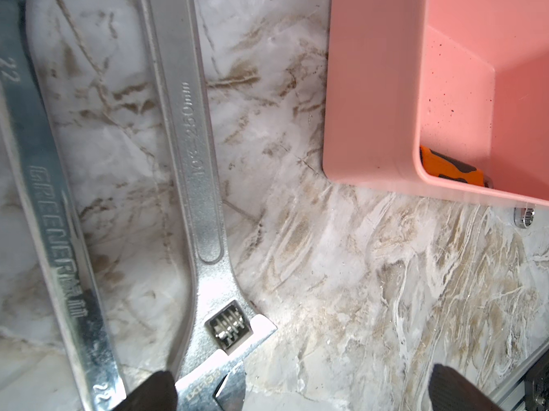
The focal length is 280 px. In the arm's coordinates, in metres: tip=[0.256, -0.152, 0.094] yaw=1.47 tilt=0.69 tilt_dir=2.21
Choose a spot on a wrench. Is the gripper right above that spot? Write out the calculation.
Wrench: pixel (227, 328)
Going straight down, the gripper lands at: (239, 319)
Gap right in the picture ≈ -0.007 m
Gap up in the picture ≈ -0.004 m
Picture right, in the arm's axes = (cos(yaw), sin(yaw)) = (cos(1.47), sin(1.47)) = (0.101, 0.995)
Picture up, in the arm's axes = (-sin(yaw), cos(yaw)) = (-0.995, 0.101)
Move = gap right × picture right + gap up × picture up = -0.007 × (0.101, 0.995) + (-0.004) × (-0.995, 0.101) = (0.003, -0.007) m
New position = tip + move = (0.256, -0.152) + (0.003, -0.007) = (0.259, -0.159) m
Distance to move = √(0.003² + (-0.007)²) = 0.008 m
Lined up (within 0.02 m)? 0.008 < 0.02, so yes
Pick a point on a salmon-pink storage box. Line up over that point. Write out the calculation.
Salmon-pink storage box: pixel (467, 69)
Going straight down, the gripper lands at: (239, 319)
Gap right in the picture ≈ 0.223 m
Gap up in the picture ≈ 0.186 m
Picture right, in the arm's axes = (cos(yaw), sin(yaw)) = (cos(1.47), sin(1.47)) = (0.101, 0.995)
Picture up, in the arm's axes = (-sin(yaw), cos(yaw)) = (-0.995, 0.101)
Move = gap right × picture right + gap up × picture up = 0.223 × (0.101, 0.995) + 0.186 × (-0.995, 0.101) = (-0.163, 0.241) m
New position = tip + move = (0.256, -0.152) + (-0.163, 0.241) = (0.093, 0.089) m
Distance to move = √((-0.163)² + 0.241²) = 0.291 m
Lined up to begin with (within 0.02 m)? 0.291 ≥ 0.02, so no
